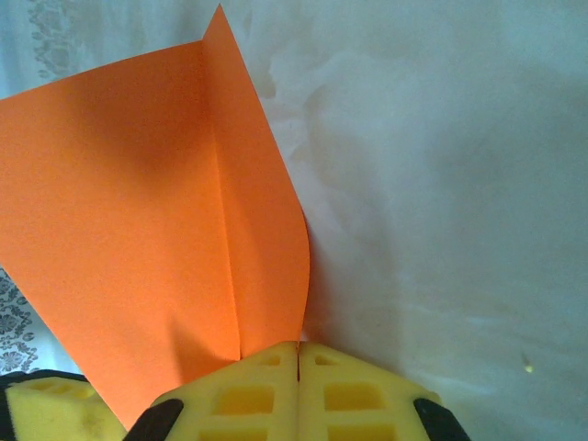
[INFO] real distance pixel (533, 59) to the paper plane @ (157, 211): 0.100 m
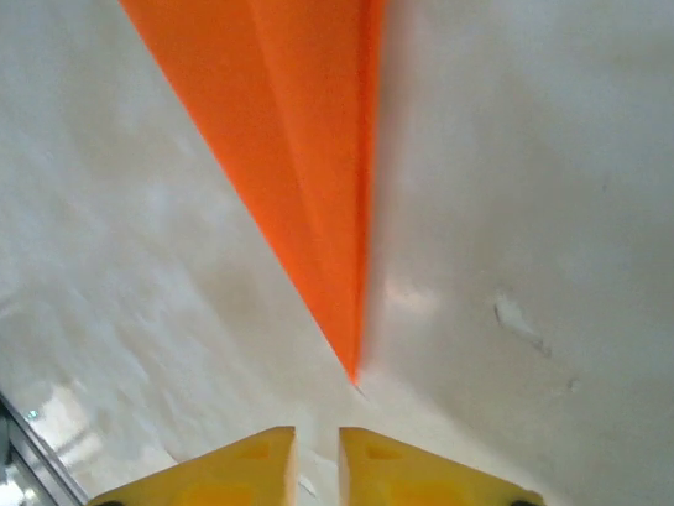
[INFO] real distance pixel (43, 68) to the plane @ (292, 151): 0.122 m
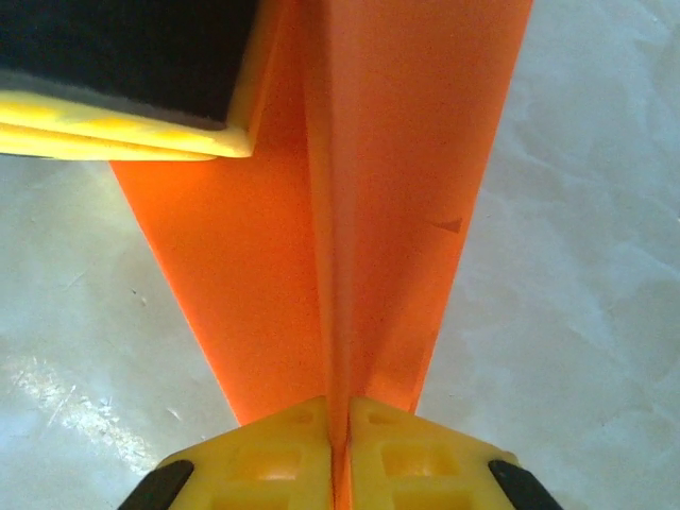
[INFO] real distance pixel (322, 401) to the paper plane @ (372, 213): 0.043 m
